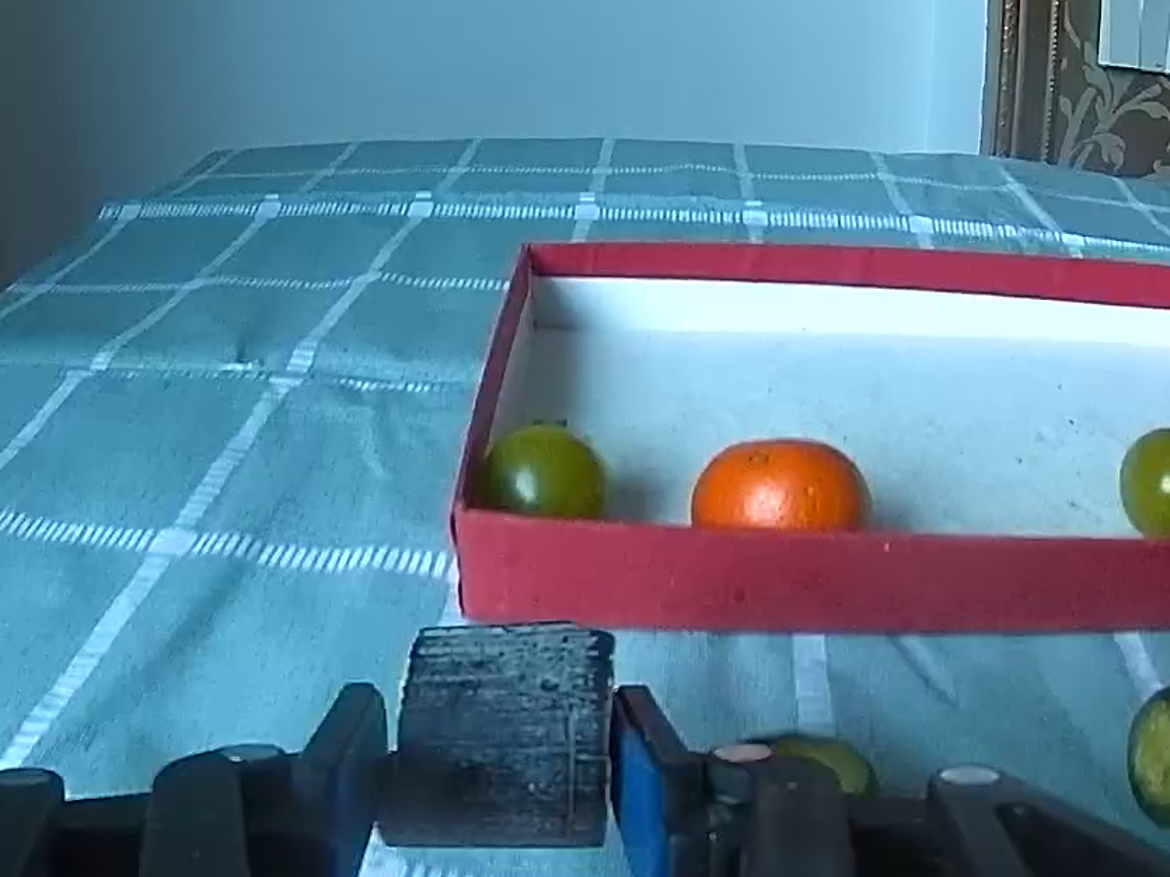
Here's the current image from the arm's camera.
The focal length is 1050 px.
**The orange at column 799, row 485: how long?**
Best guess, 1.6 in.

